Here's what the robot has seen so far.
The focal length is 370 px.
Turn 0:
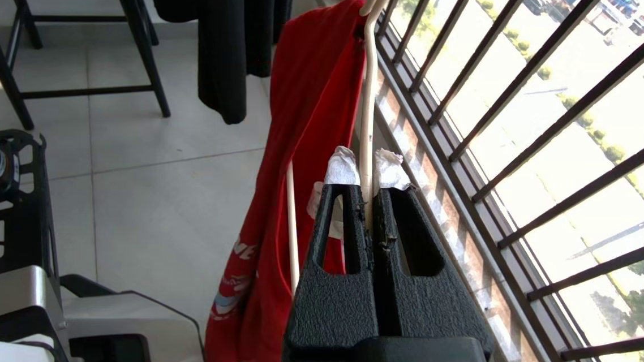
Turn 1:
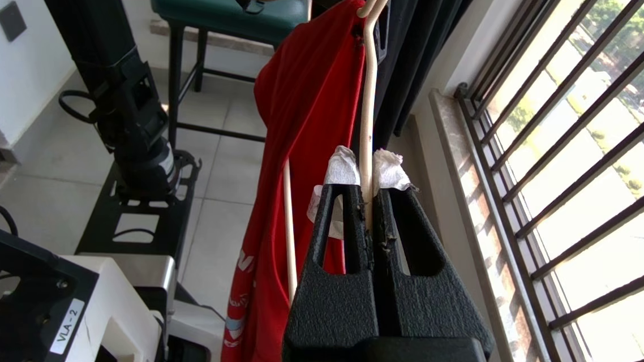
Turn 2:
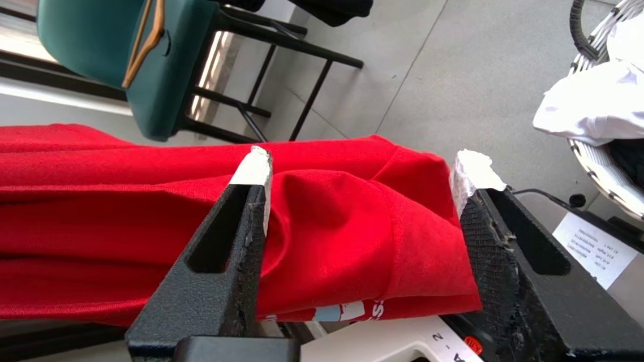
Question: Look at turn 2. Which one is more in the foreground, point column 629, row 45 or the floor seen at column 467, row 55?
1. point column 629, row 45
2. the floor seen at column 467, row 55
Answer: 1

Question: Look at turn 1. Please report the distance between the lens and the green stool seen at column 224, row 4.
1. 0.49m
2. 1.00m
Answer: 2

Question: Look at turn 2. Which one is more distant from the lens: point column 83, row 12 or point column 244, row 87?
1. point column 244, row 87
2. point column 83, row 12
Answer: 1

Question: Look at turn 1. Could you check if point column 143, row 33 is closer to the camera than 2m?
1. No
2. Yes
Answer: 2

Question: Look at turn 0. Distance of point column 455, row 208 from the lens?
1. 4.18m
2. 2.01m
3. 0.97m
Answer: 3

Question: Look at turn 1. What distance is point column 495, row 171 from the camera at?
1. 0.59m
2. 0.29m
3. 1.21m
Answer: 3

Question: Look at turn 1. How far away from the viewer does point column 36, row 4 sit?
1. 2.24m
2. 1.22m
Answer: 2

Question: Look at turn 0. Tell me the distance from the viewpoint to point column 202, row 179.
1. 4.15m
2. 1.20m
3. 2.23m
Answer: 2

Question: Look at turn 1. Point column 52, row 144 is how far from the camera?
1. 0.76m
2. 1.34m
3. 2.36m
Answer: 2

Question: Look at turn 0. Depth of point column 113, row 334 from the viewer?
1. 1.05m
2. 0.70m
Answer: 2

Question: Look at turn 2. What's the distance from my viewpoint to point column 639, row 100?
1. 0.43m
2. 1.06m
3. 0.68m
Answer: 1

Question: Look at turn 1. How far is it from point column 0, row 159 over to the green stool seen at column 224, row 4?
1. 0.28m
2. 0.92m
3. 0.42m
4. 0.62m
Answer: 2

